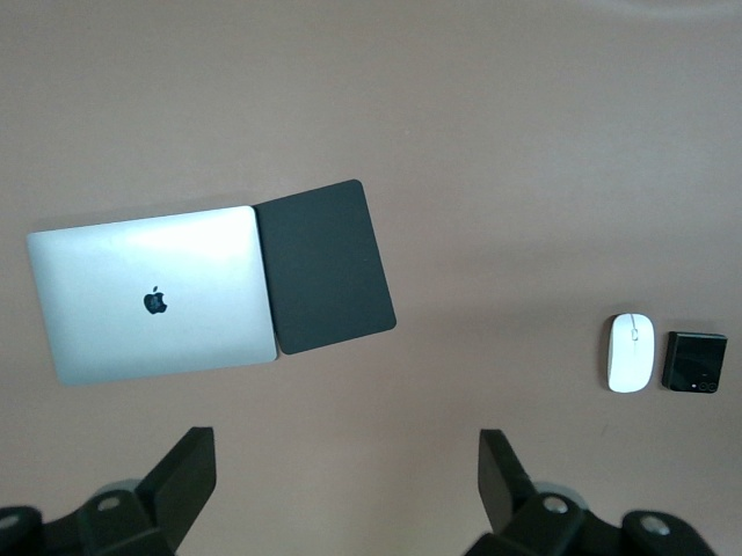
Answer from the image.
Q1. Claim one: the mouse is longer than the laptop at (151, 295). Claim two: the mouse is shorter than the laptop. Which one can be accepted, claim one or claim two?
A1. claim two

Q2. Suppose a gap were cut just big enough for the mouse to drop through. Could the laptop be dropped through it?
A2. no

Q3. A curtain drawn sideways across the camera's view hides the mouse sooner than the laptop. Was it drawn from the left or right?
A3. right

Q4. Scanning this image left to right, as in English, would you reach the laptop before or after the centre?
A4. before

